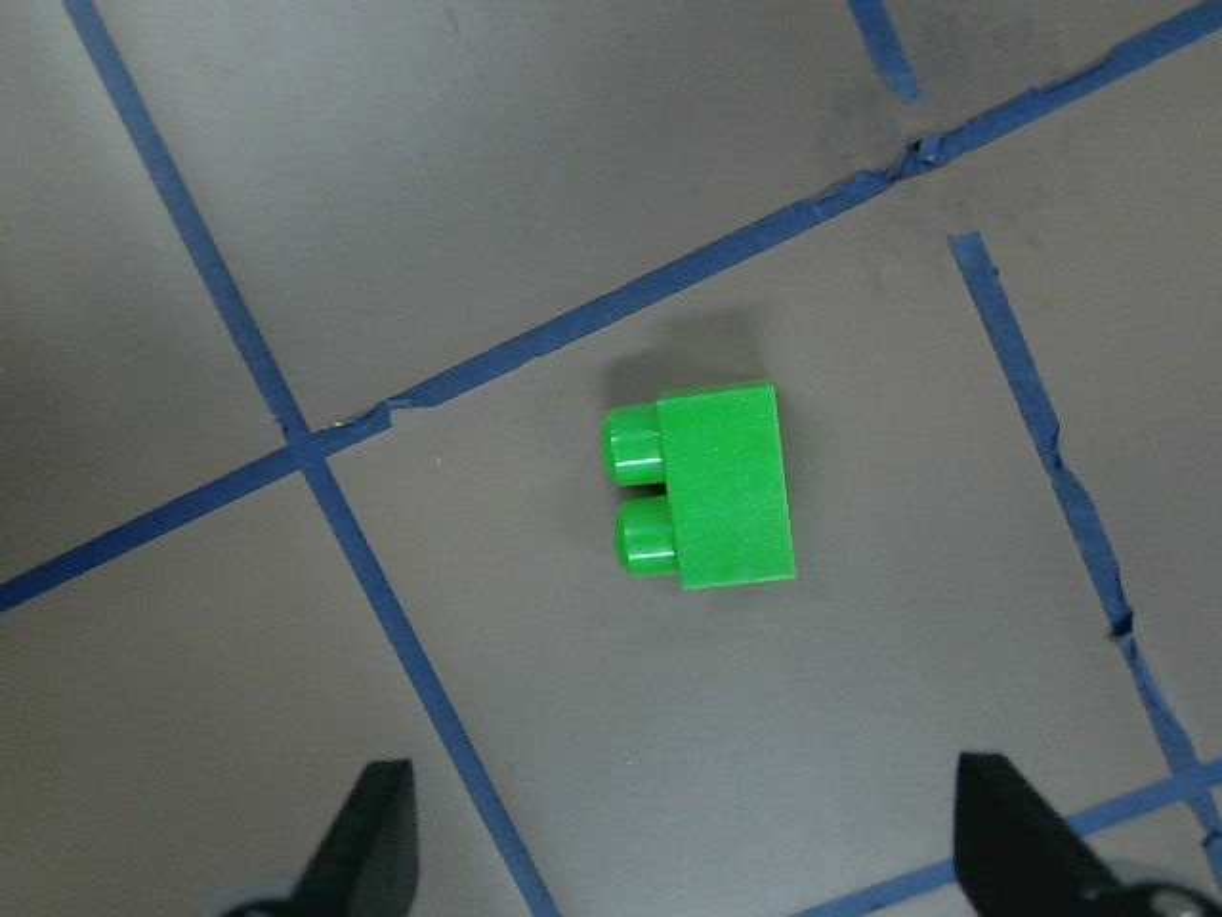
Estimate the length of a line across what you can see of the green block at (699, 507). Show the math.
Actual span ≈ 6.3 cm
Endpoints: (686, 392), (708, 586)
Apparent span = √((708 − 686)² + (586 − 392)²) = 195 px
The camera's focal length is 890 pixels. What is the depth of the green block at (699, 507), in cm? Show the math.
Distance = focal length × actual span ÷ apparent span = 890 × 6.3 ÷ 195 = 28.8 cm
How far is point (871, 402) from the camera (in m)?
0.304
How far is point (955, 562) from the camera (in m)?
0.309
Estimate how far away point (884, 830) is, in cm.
32.8
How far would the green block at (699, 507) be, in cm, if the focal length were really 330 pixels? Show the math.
Distance = focal length × actual span ÷ apparent span = 330 × 6.3 ÷ 195 = 10.7 cm
